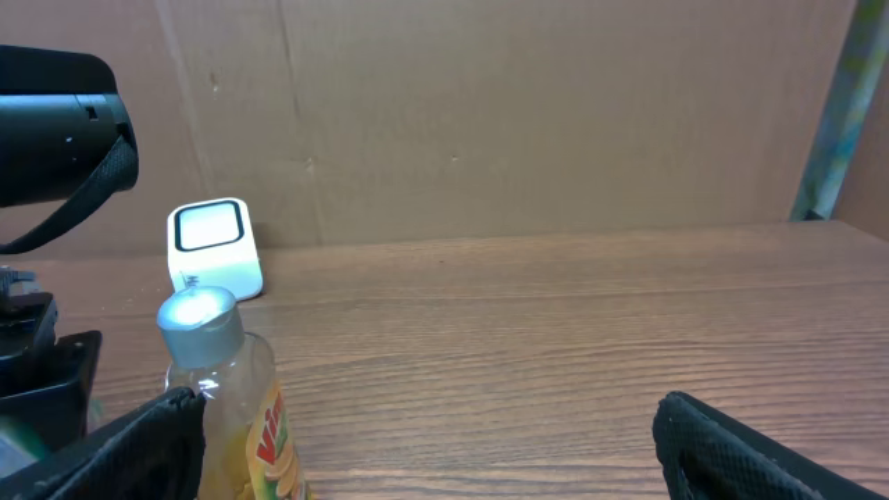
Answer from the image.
### Looking at this photo, what's the depth of the bottle at pixel 224,359?
[A] 40.0cm [B] 18.9cm
B

### With respect to the gripper, is the bottle at pixel 224,359 located on the left or on the right?
[A] right [B] left
B

